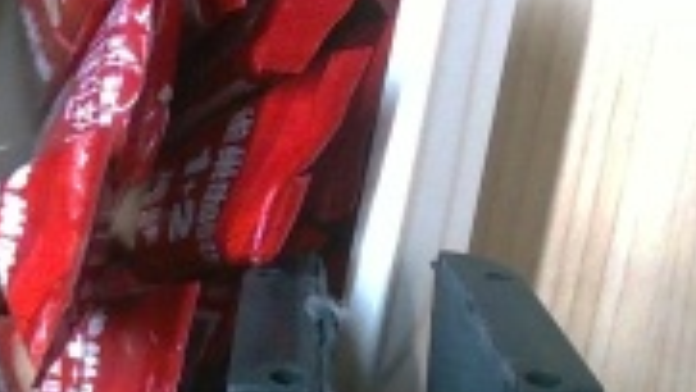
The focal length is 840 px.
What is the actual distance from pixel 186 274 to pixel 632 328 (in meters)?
0.074

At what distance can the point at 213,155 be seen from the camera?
107 mm

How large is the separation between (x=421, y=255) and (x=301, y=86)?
1.00 inches

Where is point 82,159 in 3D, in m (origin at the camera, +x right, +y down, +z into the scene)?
(-0.031, -0.004, 0.097)

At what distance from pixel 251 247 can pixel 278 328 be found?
0.016m

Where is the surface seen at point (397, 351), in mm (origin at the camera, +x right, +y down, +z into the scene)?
(6, 18, 97)

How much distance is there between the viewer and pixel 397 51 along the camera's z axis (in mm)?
100

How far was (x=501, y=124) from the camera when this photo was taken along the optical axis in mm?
167

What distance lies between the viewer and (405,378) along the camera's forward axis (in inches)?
3.84

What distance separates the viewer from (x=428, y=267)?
10.0cm

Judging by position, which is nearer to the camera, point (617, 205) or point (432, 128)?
point (432, 128)

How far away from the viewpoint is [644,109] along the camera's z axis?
0.476ft

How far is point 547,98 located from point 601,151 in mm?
18

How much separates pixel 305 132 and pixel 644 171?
0.067 meters

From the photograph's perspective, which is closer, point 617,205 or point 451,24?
point 451,24

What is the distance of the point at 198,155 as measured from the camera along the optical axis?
108 millimetres

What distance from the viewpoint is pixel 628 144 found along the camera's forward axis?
14.5cm

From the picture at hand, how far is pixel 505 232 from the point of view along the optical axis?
15.9 cm

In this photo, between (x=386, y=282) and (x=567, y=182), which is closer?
(x=386, y=282)

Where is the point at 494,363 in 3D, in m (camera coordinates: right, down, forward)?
(0.014, 0.016, 0.079)

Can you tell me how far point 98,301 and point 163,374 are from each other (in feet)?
0.056
